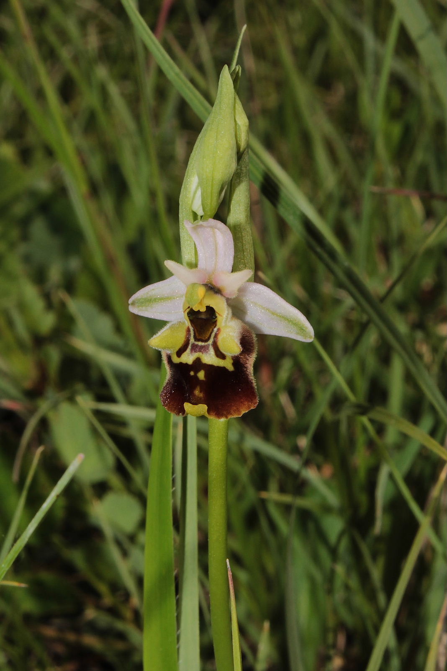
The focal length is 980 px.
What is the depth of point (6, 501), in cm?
16.9
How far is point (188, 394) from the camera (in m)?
0.128
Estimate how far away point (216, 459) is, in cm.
12.6
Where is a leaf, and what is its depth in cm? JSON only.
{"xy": [78, 441], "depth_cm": 17.5}
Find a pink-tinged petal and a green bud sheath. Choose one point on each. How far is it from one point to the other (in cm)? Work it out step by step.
Pink-tinged petal: at (270, 313), depth: about 13.3 cm
Green bud sheath: at (217, 148), depth: about 12.1 cm
Offset across the image: about 2.1 cm
Depth offset = 13.3 - 12.1 = 1.2 cm
Total distance = sqrt(offset across the image^2 + depth offset^2) = sqrt(2.1^2 + 1.2^2) = 2.4 cm
